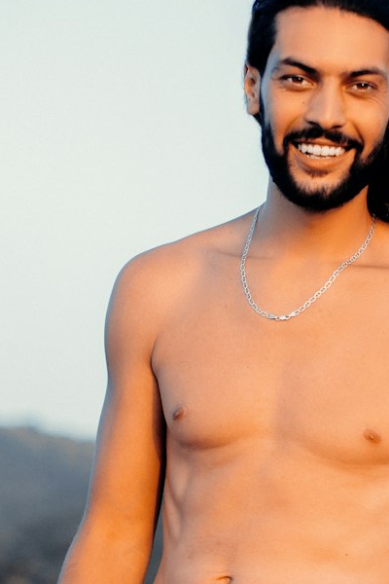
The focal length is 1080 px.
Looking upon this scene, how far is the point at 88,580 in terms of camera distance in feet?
7.86

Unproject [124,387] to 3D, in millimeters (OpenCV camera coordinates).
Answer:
(-163, 227, 2566)

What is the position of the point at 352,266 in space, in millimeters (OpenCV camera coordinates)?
(370, -60, 2532)

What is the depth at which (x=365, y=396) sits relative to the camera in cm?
225

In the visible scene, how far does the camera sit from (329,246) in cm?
257

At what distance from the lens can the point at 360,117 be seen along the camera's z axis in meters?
2.46

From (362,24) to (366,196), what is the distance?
41 cm

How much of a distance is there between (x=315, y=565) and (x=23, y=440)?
33002 millimetres

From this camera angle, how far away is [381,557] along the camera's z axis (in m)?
2.18

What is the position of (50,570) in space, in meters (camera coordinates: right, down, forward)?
(-2.31, 4.44, 17.16)

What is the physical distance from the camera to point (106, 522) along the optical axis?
8.14ft

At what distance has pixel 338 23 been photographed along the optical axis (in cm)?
248

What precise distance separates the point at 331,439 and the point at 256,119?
0.86 m

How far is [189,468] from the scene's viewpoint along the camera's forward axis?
94.2 inches

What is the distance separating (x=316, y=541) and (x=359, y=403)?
30 centimetres

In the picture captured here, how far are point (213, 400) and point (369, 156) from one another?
0.66 metres

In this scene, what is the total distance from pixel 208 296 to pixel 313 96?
51 centimetres

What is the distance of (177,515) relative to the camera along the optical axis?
7.86 feet
